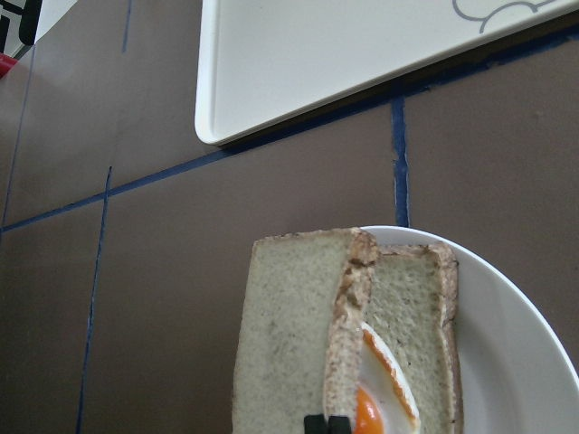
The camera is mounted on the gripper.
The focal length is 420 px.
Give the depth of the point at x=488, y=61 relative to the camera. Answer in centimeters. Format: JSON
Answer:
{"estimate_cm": 25.1}
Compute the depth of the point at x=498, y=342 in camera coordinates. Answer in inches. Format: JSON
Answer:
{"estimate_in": 7.7}
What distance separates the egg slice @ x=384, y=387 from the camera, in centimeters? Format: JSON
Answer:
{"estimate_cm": 21.2}
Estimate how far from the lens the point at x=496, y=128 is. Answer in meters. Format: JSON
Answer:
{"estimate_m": 0.241}
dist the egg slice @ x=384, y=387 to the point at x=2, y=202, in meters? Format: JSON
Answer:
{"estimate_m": 0.874}
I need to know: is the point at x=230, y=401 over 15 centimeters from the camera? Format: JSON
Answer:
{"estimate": true}
